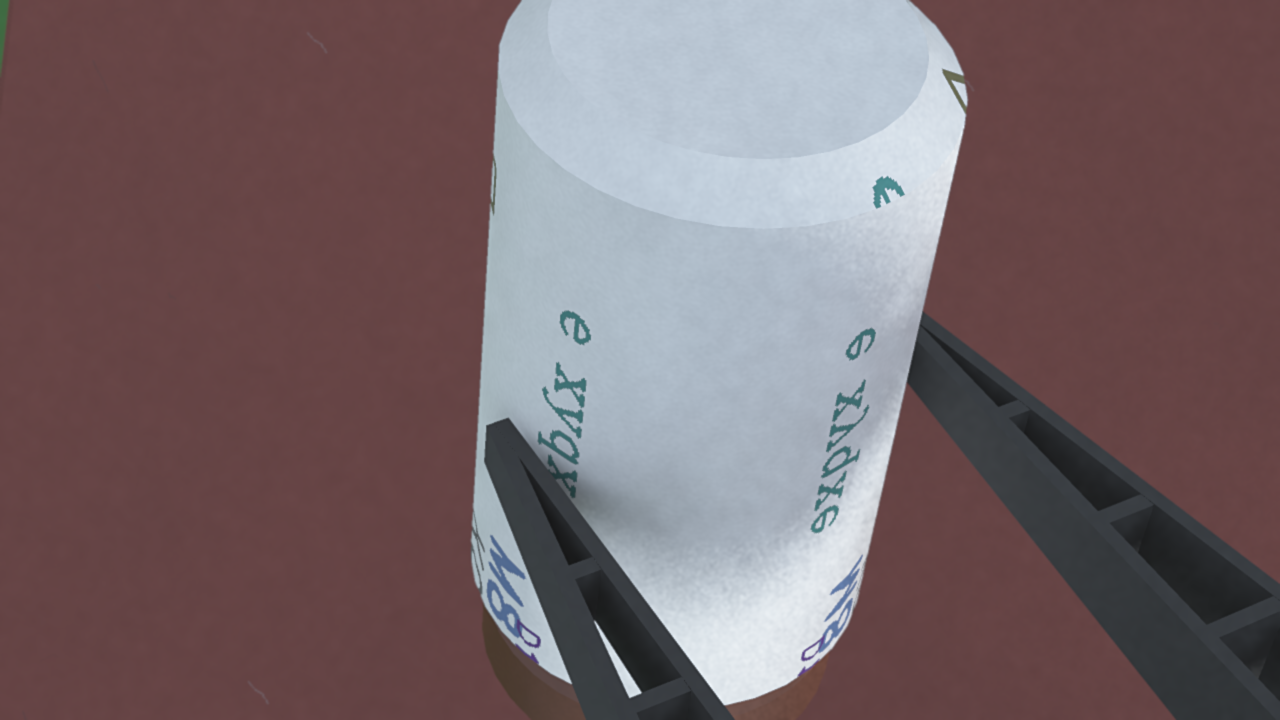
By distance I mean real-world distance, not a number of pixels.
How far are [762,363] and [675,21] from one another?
0.046 meters

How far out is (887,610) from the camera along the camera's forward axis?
643 mm

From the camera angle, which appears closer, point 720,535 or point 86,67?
point 720,535

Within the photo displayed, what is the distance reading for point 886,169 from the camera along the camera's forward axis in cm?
30.9

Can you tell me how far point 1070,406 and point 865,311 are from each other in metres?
0.342

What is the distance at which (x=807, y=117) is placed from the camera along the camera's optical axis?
310 mm

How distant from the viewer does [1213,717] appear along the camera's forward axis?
1.072 ft

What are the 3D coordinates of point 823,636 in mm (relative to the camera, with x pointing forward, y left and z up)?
(375, -28, -42)

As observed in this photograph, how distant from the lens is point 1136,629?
0.337m

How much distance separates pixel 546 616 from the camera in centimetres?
33.4

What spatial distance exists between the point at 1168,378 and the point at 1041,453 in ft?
1.037

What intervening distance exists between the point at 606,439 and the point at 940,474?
0.327 metres

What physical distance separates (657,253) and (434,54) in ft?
1.227

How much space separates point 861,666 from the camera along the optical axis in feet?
2.101

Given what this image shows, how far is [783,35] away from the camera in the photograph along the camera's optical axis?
1.056 ft

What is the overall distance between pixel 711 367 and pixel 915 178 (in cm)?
3.6

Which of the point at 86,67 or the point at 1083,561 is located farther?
the point at 86,67

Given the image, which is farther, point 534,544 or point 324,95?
point 324,95

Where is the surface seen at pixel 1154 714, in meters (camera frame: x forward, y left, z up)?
(0.638, -0.132, -0.091)

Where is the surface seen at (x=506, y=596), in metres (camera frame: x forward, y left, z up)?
(0.371, 0.020, -0.035)

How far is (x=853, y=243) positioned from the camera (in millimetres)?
310
